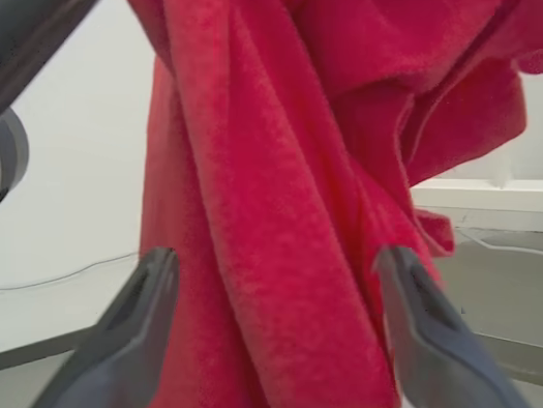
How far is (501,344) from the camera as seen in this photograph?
2.460 ft

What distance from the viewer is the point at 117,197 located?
1.015 m

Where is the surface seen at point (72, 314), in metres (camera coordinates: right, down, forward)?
(-0.427, 0.239, 1.075)

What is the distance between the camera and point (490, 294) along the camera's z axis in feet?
2.786

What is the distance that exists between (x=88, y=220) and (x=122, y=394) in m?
0.999

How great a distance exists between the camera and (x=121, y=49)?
91.5 centimetres

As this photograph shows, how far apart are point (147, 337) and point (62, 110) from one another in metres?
0.932

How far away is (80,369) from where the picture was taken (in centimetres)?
7.4

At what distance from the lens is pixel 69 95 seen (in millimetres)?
915

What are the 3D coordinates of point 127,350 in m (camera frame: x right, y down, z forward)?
(-0.022, 0.023, 0.078)

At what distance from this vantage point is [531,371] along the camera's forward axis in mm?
738

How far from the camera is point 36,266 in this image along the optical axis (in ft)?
3.331
